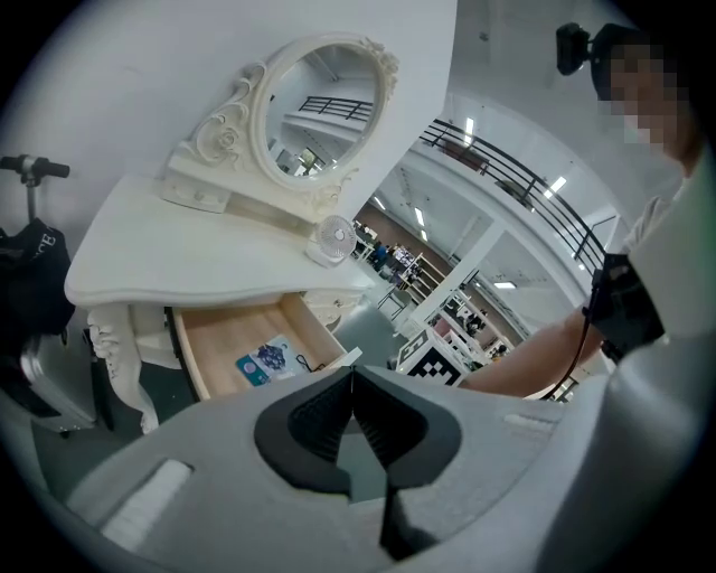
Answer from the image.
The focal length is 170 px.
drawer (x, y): (241,347)
